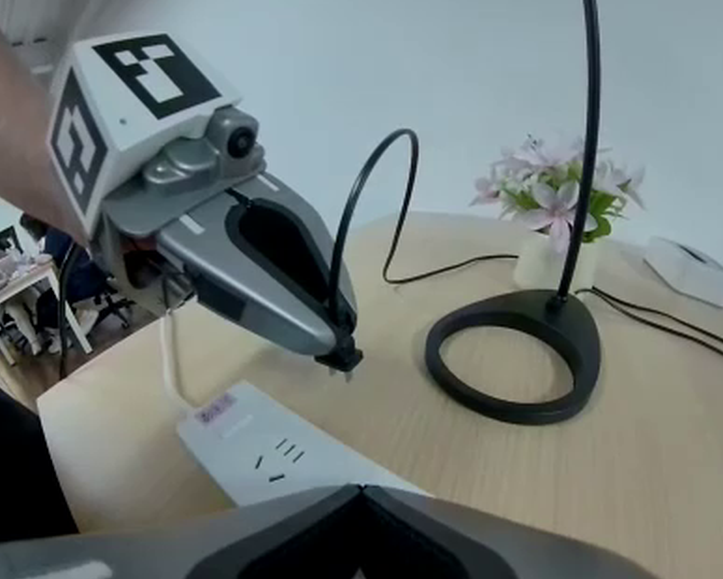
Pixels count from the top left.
- How far does the spot at pixel (580, 518) lie from the point of view of this shot in cm?
- 9.6cm
- From the camera, how far is the spot at pixel (434, 297) in cm?
- 33.6cm
- Give me the range from the camera to the spot at pixel (219, 281). Answer in cm.
- 12.6cm
- how much farther is the spot at pixel (396, 352) compared to the spot at pixel (202, 497)
Answer in cm.
- 12.2cm
- More than 36cm between the camera and the spot at pixel (230, 105)?
- no
